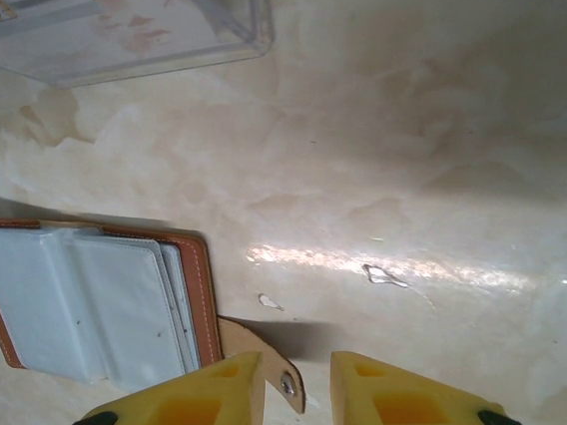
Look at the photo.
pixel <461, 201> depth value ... 12 cm.
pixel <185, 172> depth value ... 16 cm.
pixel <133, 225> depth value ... 19 cm.
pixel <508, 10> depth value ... 10 cm.
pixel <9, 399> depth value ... 32 cm.
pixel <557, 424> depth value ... 14 cm.
